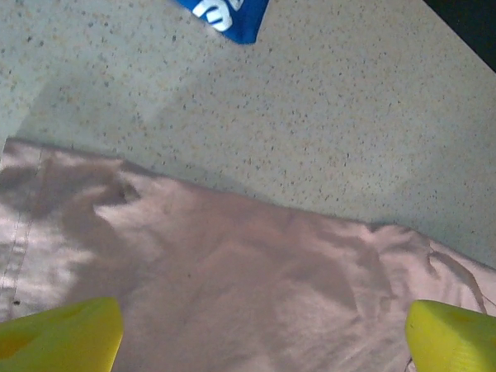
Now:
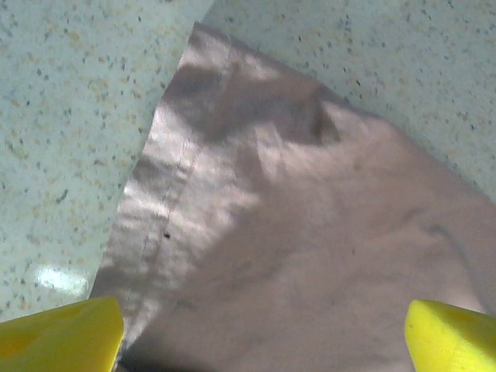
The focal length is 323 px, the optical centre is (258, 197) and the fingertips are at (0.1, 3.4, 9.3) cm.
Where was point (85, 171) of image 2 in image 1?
out of view
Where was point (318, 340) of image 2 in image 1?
[182, 356]
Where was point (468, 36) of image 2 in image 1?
[232, 111]
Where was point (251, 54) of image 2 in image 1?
[59, 151]
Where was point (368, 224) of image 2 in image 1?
[192, 251]
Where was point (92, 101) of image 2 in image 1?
out of view
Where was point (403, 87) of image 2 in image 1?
[196, 151]
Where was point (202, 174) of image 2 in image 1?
[37, 244]
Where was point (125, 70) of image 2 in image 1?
out of view
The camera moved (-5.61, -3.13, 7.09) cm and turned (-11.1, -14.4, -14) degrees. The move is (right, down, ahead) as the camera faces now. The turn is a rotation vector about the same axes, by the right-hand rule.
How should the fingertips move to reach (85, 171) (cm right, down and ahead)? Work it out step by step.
Same point in image 1: out of view, so can't triangulate
Depth by eye ≈ 15.4 cm
Right of the camera = (x - centre x) * depth / focal length = (85 - 258) * 15.4 / 323 = -8.2 cm
Down from the camera = (y - centre y) * depth / focal length = (171 - 197) * 15.4 / 323 = -1.2 cm
From the fingertips = (right, down, depth) - fingertips = (-8.2, -1.2, 15.4) - (0.1, 3.4, 9.3) = (-8.3, -4.6, 6.1) cm
Between the fingers? no
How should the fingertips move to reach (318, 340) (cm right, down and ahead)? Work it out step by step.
Same point in image 1: (182, 356)
Lens distortion: small
With the camera's turn undone = (182, 356) rotated by (11.1, 14.4, 14) degrees = (241, 269)
Disparity in x = 241 - 318 = -77 px
Pixels from centre = 241 - 258 = -17 px
Depth = (focal length * move right - pixels from centre * move ahead) / disparity = (323 * (-5.61) - (-17) * 7.09) / (-77) = (-1812.03 - (-120.53)) / (-77) = -1691.5 / (-77) = 22.0 cm
Right of the camera ≈ 4.2 cm
Down from the camera ≈ 9.8 cm
From the fingertips = (right, down, depth) - fingertips = (4.2, 9.8, 22.0) - (0.1, 3.4, 9.3) = (4.1, 6.4, 12.7) cm
Between the fingers? no
